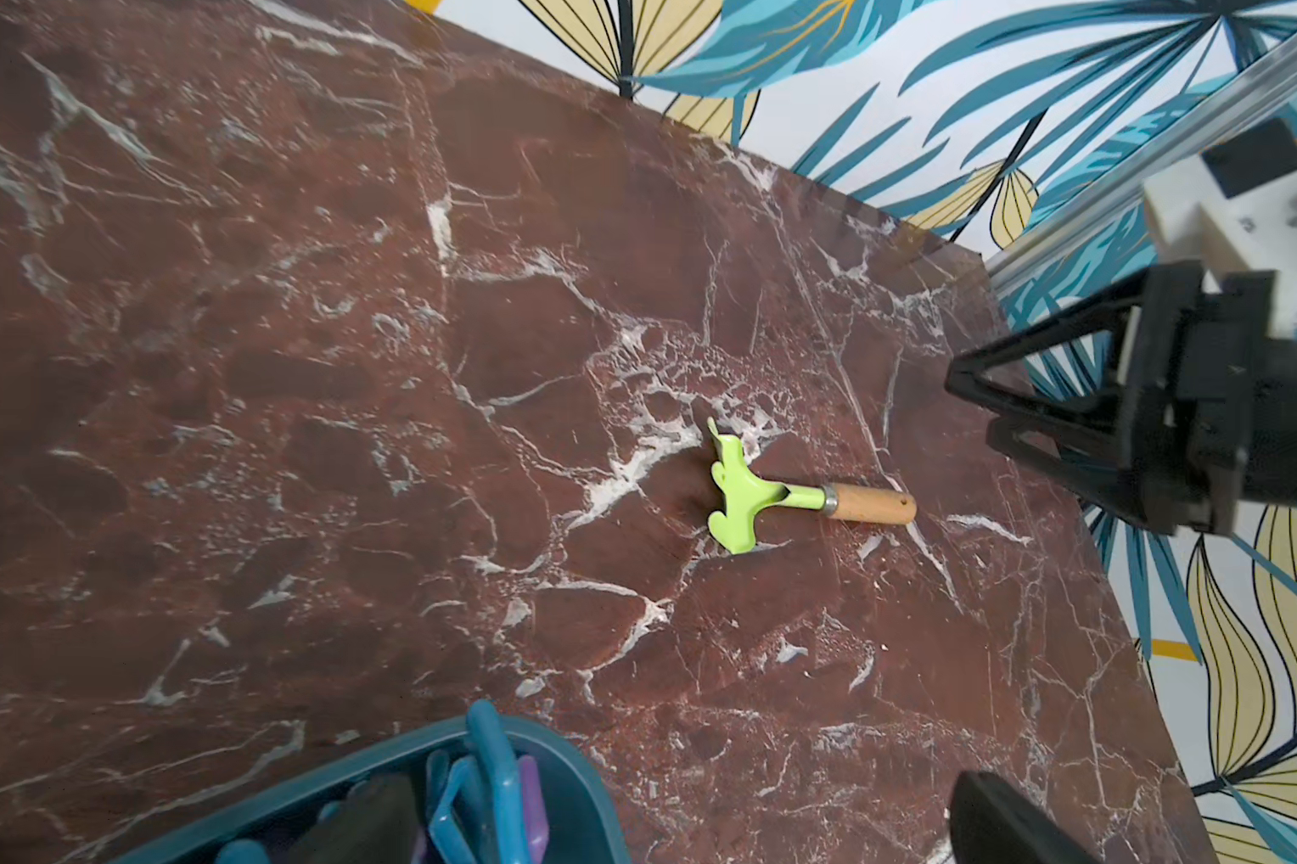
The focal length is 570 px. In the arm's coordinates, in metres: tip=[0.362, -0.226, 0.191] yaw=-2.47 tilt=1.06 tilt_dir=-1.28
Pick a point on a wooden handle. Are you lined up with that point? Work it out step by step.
Wooden handle: pixel (861, 504)
Where the gripper would land if it went straight down: (496, 795)
Offset right in the picture ≈ 0.238 m
Offset up in the picture ≈ 0.163 m
Picture right, in the arm's axes = (cos(yaw), sin(yaw)) = (cos(-2.47), sin(-2.47)) = (-0.783, -0.622)
Picture up, in the arm's axes = (-sin(yaw), cos(yaw)) = (0.622, -0.783)
Move = offset right × picture right + offset up × picture up = 0.238 × (-0.783, -0.622) + 0.163 × (0.622, -0.783) = (-0.085, -0.276) m
Goal = tip + move = (0.362, -0.226) + (-0.085, -0.276) = (0.277, -0.502) m
Length of the move = √((-0.085)² + (-0.276)²) = 0.289 m
Lined up (within 0.02 m)? 0.289 ≥ 0.02, so no
